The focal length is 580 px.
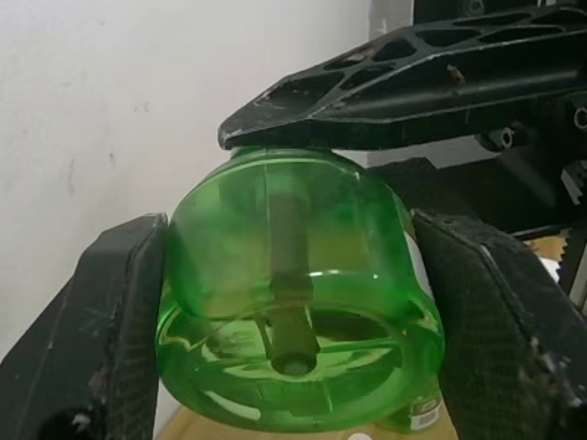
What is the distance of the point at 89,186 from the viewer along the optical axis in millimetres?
255

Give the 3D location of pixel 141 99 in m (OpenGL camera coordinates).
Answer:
(-0.077, 0.061, -0.283)

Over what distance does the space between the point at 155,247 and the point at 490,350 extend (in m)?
0.047

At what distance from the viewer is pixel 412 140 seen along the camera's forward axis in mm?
97

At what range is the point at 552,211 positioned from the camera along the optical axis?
130 millimetres

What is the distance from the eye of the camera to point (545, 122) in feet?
0.418

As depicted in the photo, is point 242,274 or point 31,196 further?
point 31,196

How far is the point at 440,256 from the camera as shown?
0.289 ft

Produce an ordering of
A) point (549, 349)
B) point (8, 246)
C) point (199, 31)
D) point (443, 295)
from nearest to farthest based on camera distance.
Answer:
point (549, 349) → point (443, 295) → point (8, 246) → point (199, 31)

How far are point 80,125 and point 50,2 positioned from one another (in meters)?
0.053

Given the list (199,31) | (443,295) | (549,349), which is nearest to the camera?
(549,349)

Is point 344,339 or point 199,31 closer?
point 344,339

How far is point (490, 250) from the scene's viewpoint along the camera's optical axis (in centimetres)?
7.9

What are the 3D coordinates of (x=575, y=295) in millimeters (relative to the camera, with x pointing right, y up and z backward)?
(64, -17, -139)

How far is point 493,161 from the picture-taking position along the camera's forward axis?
139 millimetres

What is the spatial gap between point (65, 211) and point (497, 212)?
181 millimetres

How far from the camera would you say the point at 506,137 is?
140 mm

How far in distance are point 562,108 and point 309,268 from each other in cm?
7.1

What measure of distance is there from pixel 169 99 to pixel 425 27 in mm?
215

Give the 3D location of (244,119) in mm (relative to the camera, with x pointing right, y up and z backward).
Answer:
(-9, 17, -99)

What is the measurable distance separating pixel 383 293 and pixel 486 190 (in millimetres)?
68

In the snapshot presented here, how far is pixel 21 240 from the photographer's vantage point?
0.221 metres

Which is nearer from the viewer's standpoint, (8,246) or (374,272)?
(374,272)
